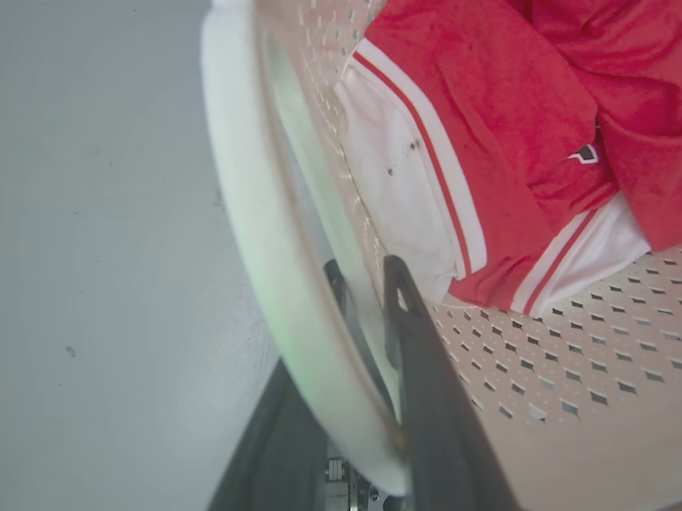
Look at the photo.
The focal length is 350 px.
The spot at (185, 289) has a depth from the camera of 40.7 centimetres.
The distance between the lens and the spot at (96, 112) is 39.3 centimetres.
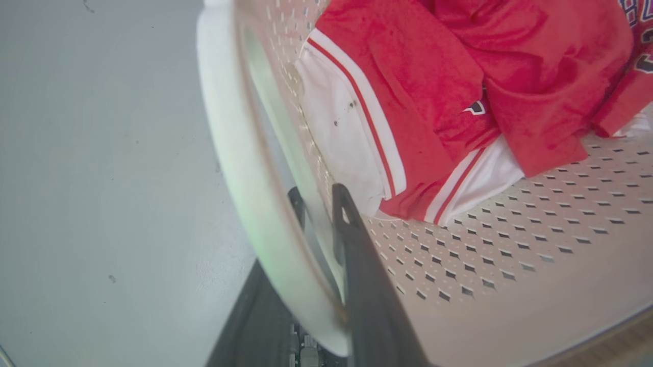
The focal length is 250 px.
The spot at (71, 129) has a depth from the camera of 33.4 centimetres.
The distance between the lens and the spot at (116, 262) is 35.5 centimetres.
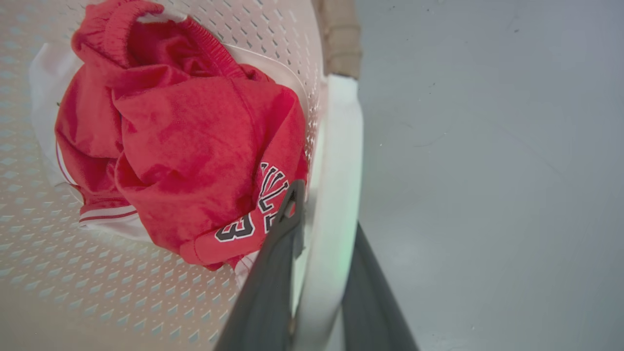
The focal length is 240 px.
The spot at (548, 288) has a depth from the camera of 23.9 centimetres.
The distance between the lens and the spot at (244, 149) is 17.8 centimetres.
